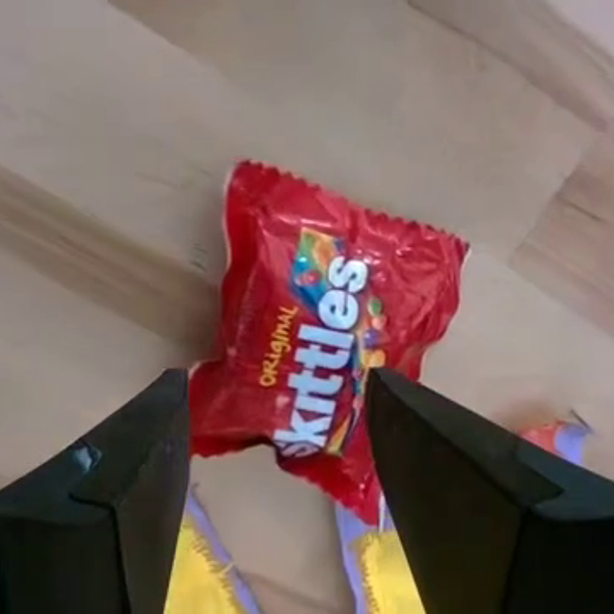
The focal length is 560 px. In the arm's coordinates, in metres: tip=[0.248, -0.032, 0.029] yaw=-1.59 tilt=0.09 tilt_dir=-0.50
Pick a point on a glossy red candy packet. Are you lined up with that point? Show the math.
Glossy red candy packet: pixel (321, 348)
Where the gripper would land: (284, 358)
Offset right in the image ≈ 0.009 m
Offset up in the image ≈ 0.002 m
Image right, in the arm's axes = (cos(yaw), sin(yaw)) = (cos(-1.59), sin(-1.59)) = (-0.019, -1.000)
Image up, in the arm's axes = (-sin(yaw), cos(yaw)) = (1.000, -0.019)
Move = offset right * image right + offset up * image up = 0.009 * (-0.019, -1.000) + 0.002 * (1.000, -0.019) = (0.002, -0.009) m
Target = tip + move = (0.248, -0.032) + (0.002, -0.009) = (0.250, -0.041) m
Length of the move = sqrt(0.002^2 + (-0.009)^2) = 0.009 m
Lined up (within 0.02 m)? 0.009 < 0.02, so yes
